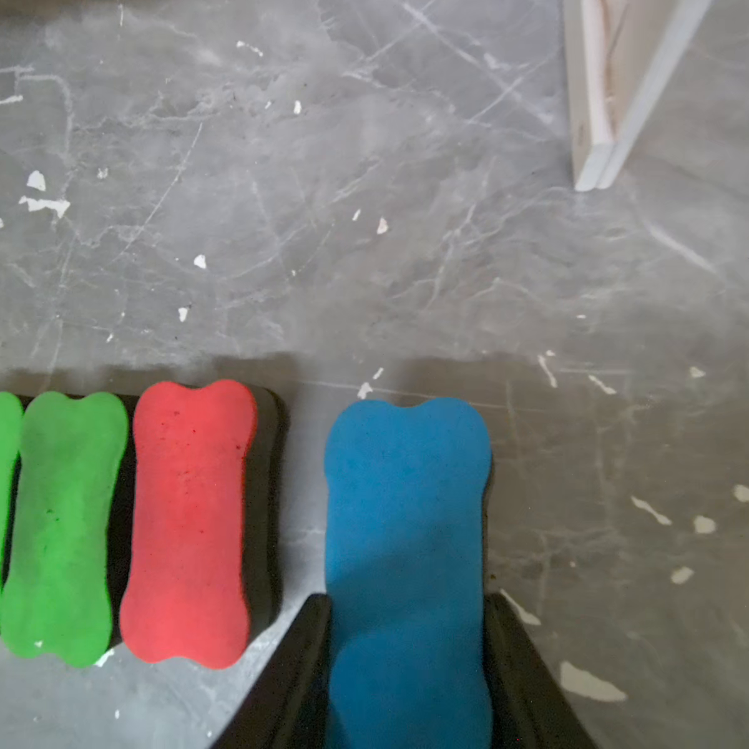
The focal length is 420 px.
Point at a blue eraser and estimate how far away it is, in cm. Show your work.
Location: (406, 494)
Opposite edges: (325, 574), (483, 573)
Apparent span = √((483 - 325)² + (574 - 573)²) = 158 px
Actual span ≈ 3.4 cm
Distance = focal length × actual span / apparent span = 420 × 3.4 / 158 = 9.0 cm
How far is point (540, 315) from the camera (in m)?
0.124
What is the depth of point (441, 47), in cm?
14.0
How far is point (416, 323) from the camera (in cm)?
13.0
